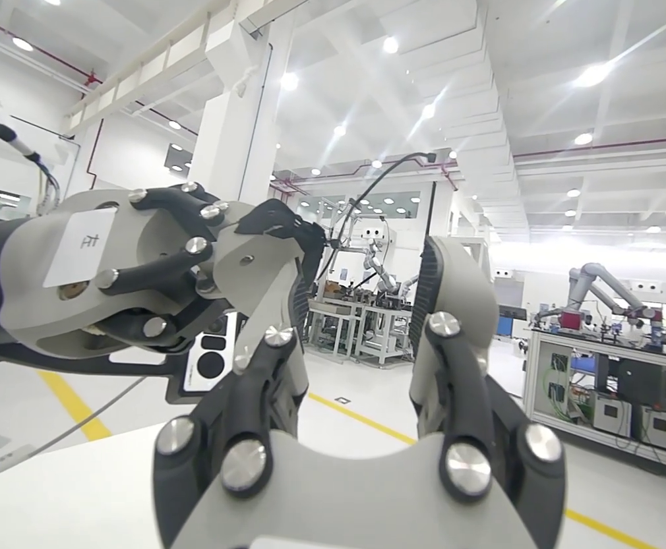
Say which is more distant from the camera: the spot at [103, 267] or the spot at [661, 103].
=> spot at [661, 103]
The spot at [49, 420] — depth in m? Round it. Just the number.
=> 1.8
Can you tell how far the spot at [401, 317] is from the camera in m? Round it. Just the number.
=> 4.7
